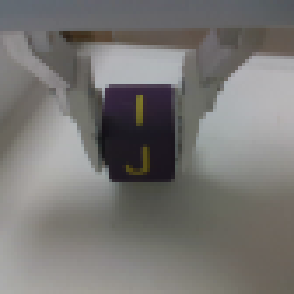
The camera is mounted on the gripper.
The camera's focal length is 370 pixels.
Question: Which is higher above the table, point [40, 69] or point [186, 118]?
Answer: Point [40, 69].

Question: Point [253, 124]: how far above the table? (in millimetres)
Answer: ~0 millimeters.

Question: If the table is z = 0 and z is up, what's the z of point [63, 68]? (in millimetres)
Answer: ~73 millimeters.

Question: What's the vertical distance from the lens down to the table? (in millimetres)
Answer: ~151 millimeters.

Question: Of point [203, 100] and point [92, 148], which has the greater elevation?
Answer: Point [203, 100].

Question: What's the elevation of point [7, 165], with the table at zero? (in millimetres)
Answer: ~0 millimeters.

